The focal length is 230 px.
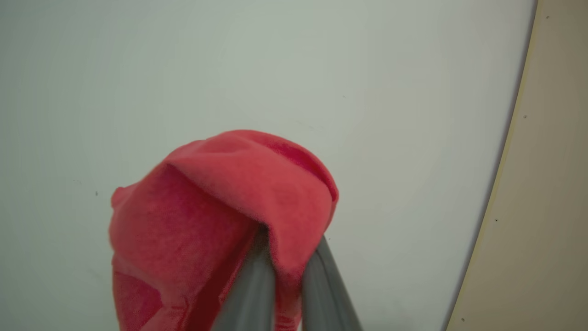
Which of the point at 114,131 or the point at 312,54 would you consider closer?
the point at 114,131

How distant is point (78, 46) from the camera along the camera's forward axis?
0.358 metres

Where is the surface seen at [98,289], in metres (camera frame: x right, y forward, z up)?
(-0.380, 0.420, -0.207)

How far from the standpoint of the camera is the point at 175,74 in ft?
1.393

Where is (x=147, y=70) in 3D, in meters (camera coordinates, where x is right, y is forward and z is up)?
(-0.267, 0.402, 0.207)

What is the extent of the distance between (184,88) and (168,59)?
5.7 centimetres

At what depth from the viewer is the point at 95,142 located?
0.388 m

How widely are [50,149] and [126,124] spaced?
4.96 inches

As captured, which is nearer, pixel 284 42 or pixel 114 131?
pixel 114 131

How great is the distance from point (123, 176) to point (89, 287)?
0.226 meters

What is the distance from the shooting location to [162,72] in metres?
0.414

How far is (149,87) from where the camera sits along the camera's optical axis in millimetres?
407

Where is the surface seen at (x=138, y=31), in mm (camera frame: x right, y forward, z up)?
(-277, 386, 271)

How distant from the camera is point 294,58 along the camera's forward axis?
47.4 cm

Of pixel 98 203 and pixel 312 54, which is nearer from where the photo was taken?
pixel 98 203

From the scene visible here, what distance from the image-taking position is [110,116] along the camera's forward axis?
0.390 metres

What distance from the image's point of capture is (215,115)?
46.4 cm

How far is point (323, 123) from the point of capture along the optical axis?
0.519 m

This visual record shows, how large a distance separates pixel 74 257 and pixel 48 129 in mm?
231

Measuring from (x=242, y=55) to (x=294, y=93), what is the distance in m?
0.129

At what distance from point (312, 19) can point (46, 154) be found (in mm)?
560
